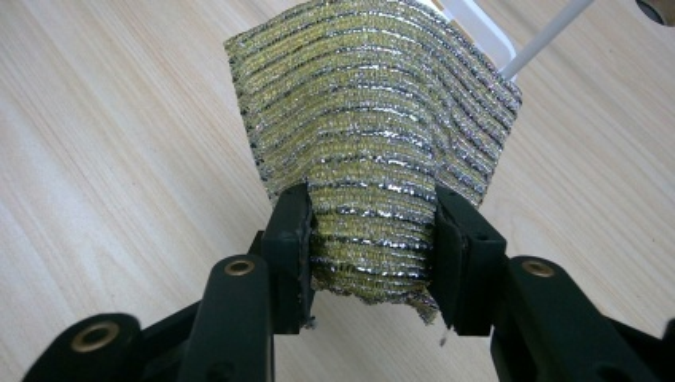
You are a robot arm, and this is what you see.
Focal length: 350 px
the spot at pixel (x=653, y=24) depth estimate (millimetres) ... 288
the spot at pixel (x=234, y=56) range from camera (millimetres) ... 109
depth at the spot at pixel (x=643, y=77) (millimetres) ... 267
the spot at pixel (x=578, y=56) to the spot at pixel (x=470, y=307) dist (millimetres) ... 276
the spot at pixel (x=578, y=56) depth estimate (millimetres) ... 264
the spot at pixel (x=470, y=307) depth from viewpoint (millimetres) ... 76
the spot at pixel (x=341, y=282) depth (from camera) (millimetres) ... 85
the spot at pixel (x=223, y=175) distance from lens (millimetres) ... 192
